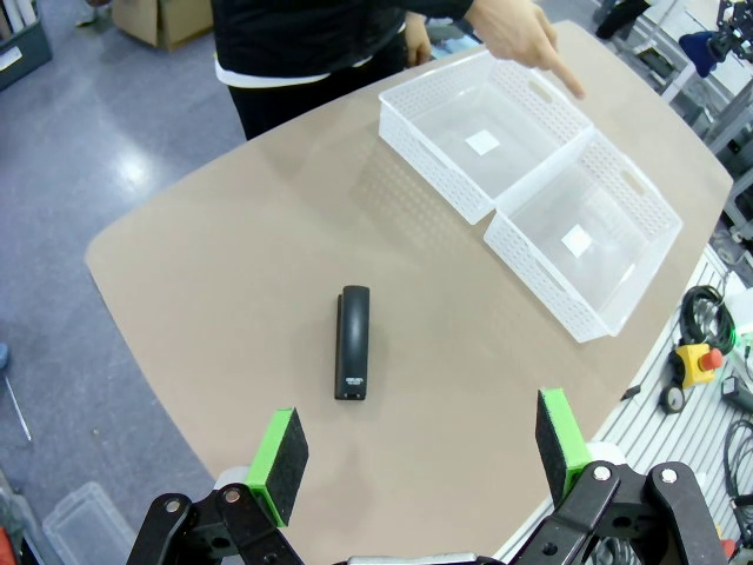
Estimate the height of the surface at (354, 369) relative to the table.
4.3 cm
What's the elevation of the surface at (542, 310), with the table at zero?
0.0 cm
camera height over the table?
45.8 cm
